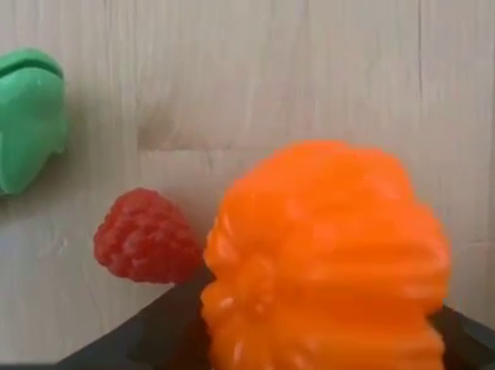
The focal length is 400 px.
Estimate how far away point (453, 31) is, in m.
0.105
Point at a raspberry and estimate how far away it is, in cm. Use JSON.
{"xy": [146, 236], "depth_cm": 9.9}
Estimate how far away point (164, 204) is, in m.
0.105
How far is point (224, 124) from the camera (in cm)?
11.4
